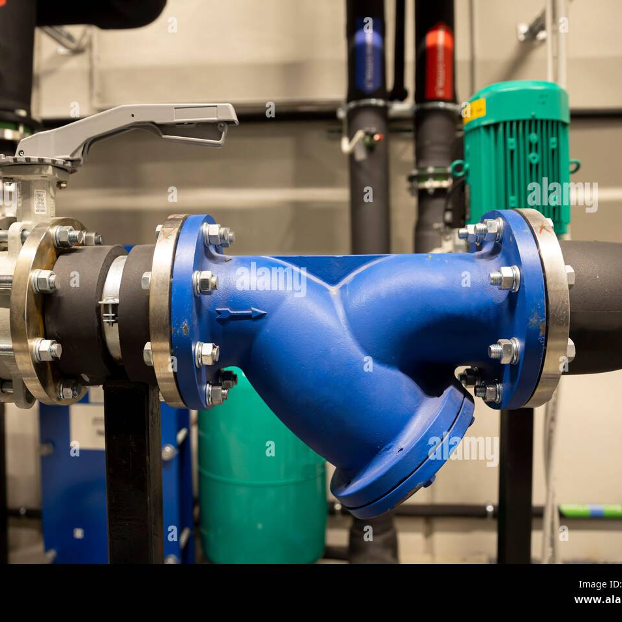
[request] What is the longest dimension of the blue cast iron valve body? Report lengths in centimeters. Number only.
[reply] 38.7
